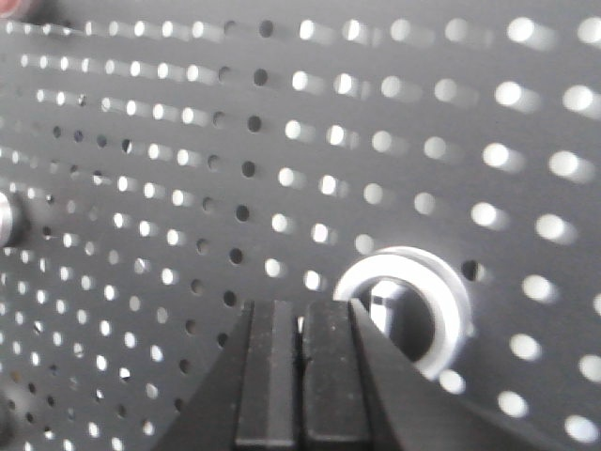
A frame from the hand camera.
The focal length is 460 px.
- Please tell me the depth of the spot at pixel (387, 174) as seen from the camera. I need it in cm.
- Approximately 15.1cm.
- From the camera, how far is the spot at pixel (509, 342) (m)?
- 0.136m from the camera.
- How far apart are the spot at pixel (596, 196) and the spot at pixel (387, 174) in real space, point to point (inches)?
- I'd say 2.3in.
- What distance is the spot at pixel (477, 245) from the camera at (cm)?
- Around 14.2cm.
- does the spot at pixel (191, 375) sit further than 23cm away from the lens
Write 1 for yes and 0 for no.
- 0
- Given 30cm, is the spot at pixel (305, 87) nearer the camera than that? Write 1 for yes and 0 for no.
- 1
